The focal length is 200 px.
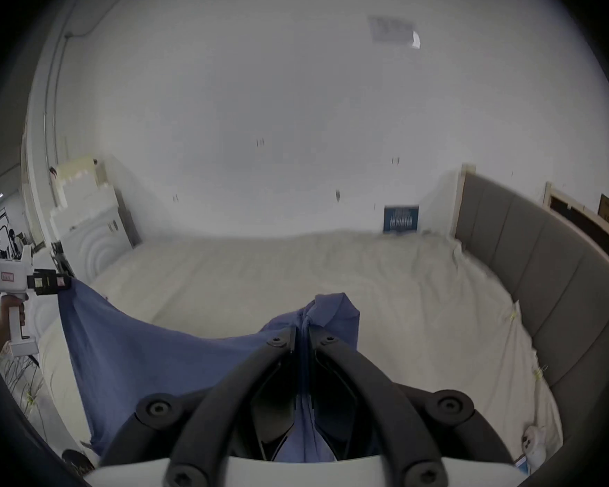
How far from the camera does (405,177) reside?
80.4cm

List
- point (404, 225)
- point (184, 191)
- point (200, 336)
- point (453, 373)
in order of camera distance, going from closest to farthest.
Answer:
point (453, 373), point (200, 336), point (404, 225), point (184, 191)

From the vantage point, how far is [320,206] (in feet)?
3.104

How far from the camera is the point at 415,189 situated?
82.0 cm

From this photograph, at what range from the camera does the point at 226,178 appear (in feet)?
3.131

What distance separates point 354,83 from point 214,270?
3.276 ft

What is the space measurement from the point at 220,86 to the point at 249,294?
97.3cm

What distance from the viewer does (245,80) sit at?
2.270ft

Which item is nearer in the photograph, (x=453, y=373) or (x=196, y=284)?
(x=453, y=373)

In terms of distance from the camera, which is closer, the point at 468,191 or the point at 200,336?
the point at 200,336

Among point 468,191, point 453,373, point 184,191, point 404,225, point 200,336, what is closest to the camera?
point 453,373

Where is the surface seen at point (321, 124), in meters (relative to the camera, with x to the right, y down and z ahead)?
(0.073, -0.518, 0.763)

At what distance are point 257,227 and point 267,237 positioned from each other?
0.077m

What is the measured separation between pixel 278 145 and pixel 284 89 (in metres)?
0.270

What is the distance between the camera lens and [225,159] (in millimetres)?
903

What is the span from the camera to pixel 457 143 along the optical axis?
0.666 metres

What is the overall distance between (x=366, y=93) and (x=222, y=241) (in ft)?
3.359

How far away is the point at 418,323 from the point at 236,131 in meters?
1.047

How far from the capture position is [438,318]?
409mm

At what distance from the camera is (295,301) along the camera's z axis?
56.6 centimetres

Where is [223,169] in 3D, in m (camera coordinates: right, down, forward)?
(-0.424, -0.384, 0.932)

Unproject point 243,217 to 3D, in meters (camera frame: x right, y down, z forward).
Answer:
(-0.333, -0.143, 1.045)
